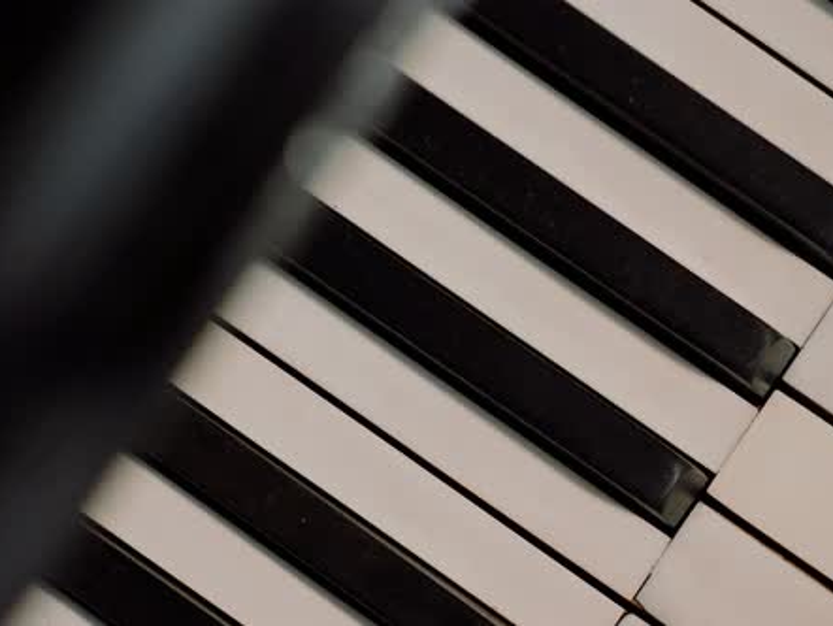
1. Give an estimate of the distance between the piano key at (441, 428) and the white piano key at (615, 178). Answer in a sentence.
The vector from the piano key at (441, 428) to the white piano key at (615, 178) has a length of 0.055 m.
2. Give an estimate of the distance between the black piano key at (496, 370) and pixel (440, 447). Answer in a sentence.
The vector from the black piano key at (496, 370) to pixel (440, 447) has a length of 0.017 m.
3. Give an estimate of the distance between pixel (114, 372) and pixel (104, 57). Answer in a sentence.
The vector from pixel (114, 372) to pixel (104, 57) has a length of 0.055 m.
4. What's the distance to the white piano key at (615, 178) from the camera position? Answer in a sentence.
Looking through the camera, the white piano key at (615, 178) is about 0.333 m away.
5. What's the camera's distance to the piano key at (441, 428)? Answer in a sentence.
Measured from the camera, the piano key at (441, 428) is 0.328 m away.
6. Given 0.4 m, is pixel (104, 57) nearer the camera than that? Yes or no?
Yes.
